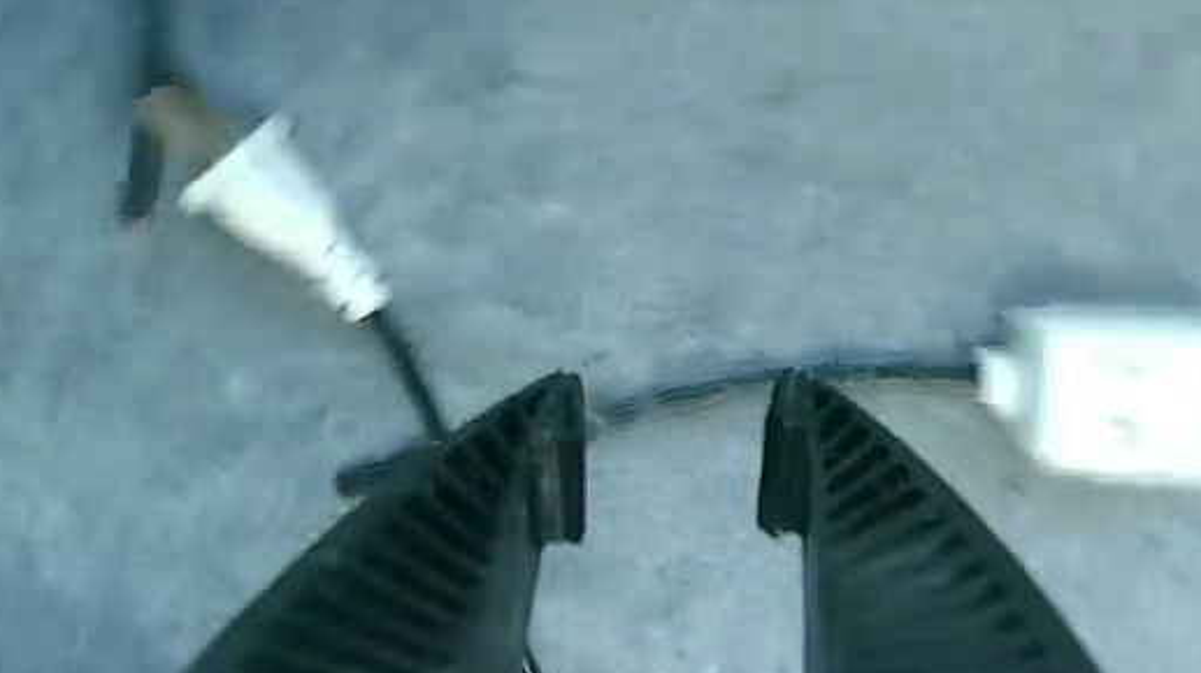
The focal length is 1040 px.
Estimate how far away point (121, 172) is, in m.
0.202
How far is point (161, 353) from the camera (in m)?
0.205
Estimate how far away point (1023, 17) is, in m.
0.224
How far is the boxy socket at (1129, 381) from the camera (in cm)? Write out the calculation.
Actual size ≈ 3.6 cm
Endpoints: (1124, 482), (1134, 309)
Apparent size = √((1134 − 1124)² + (482 − 309)²) = 173 px
Depth = focal length × actual size / apparent size = 1040 × 3.6 / 173 = 21.6 cm
